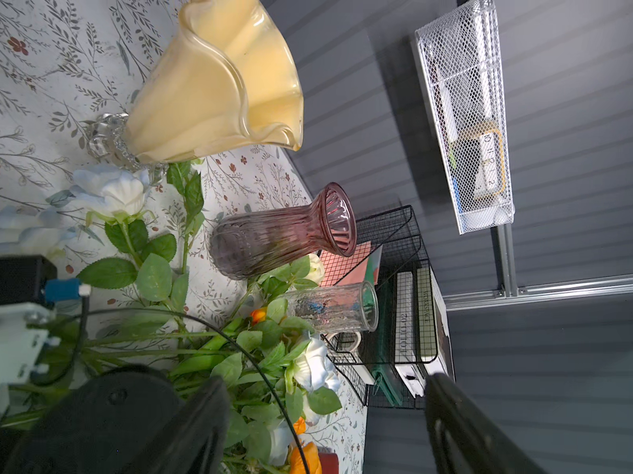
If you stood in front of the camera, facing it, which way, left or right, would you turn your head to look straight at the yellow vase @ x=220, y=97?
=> right
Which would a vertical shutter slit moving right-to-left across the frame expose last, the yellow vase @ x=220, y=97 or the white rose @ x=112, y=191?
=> the white rose
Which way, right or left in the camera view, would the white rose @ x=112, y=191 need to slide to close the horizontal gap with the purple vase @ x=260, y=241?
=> right
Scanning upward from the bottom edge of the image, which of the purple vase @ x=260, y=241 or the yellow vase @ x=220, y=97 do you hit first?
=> the purple vase
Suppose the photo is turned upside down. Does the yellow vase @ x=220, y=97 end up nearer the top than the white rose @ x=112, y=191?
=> no
